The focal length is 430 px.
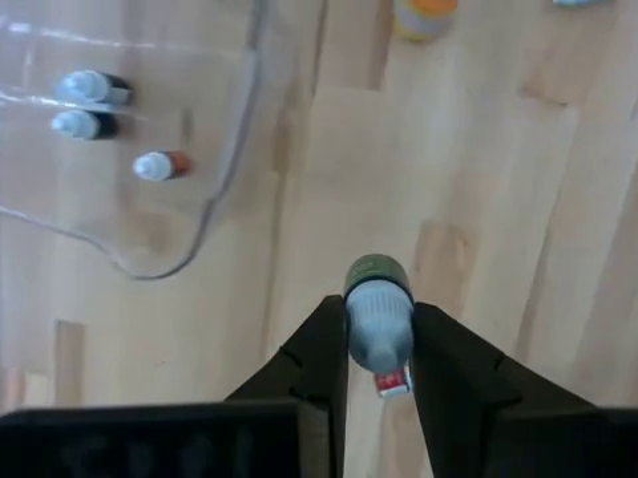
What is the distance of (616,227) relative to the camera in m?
0.28

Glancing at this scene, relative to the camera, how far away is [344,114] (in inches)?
11.32

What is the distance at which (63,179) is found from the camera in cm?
31.8

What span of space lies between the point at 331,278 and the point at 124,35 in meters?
0.21

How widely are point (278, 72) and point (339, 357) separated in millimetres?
252

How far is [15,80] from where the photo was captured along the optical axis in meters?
0.30

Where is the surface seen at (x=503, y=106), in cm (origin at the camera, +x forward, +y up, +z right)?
(27.6, 8.7, 12.1)

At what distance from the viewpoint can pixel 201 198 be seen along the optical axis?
0.31 metres

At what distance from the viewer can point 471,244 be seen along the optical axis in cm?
29.7

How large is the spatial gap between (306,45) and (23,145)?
0.695ft

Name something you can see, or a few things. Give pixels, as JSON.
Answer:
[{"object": "clear tray", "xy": [114, 199]}]

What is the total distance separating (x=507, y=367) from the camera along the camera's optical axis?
69 millimetres

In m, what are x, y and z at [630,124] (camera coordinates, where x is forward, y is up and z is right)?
(0.269, 0.076, 0.204)

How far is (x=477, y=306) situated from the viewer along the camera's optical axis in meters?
0.31

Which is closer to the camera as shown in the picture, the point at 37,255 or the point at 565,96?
the point at 565,96

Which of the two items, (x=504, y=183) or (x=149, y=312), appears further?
(x=149, y=312)

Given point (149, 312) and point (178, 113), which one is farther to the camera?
point (149, 312)

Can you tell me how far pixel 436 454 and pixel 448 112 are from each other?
9.64 inches
